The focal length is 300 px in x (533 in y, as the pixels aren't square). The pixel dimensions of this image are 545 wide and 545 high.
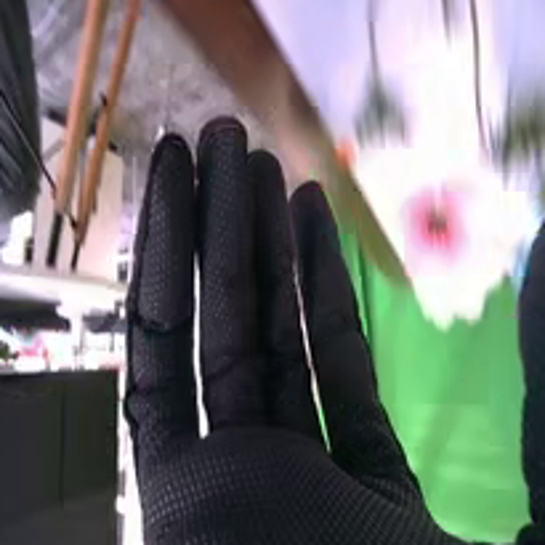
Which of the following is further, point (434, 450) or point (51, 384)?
point (434, 450)

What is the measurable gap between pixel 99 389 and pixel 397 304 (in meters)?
1.104

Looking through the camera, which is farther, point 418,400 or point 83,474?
point 418,400

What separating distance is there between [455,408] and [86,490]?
120.3cm

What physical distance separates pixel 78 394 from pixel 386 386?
110.7 cm

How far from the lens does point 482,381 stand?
1096mm

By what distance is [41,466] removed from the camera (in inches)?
22.84

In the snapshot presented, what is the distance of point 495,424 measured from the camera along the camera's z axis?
1075mm

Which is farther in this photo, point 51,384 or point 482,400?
point 482,400

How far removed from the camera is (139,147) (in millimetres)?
2173

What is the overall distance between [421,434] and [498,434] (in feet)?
0.850

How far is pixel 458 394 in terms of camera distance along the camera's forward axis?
1129 millimetres

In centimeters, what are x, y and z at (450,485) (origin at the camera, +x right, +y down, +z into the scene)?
(68.6, 46.1, 113.0)

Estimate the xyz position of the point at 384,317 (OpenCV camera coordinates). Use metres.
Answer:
(0.487, 0.111, 1.298)

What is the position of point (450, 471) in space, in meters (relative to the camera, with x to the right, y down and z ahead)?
(0.687, 0.433, 1.132)

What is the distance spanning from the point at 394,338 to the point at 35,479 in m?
1.194

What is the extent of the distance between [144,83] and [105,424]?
4.563 ft

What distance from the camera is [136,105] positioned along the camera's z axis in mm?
1853

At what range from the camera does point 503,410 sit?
1065 mm

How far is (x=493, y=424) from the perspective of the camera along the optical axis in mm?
1077

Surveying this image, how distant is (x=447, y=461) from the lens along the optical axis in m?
1.137
